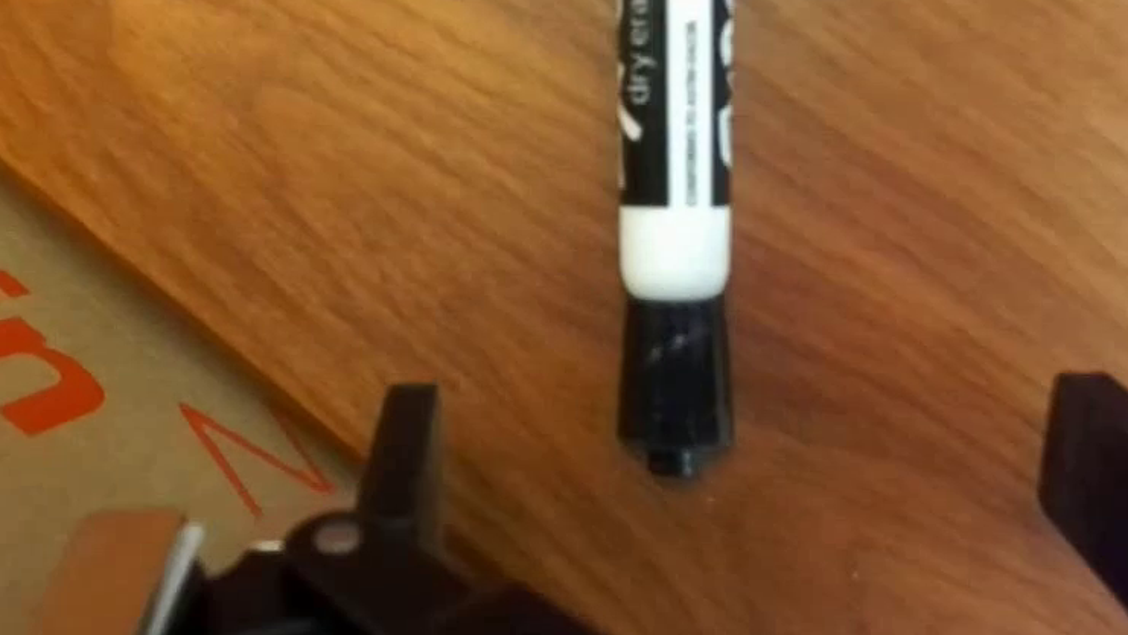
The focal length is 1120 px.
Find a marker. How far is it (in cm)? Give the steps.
Position in the image: (675, 46)
Endpoints: (618, 110), (731, 110)
Size in the image = 731 − 618 = 113 px
True size ≈ 1.7 cm
Depth = focal length × true size ÷ size in the image = 1120 × 1.7 ÷ 113 = 16.8 cm
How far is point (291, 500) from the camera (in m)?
0.197
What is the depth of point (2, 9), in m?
0.211
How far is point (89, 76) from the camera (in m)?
0.210
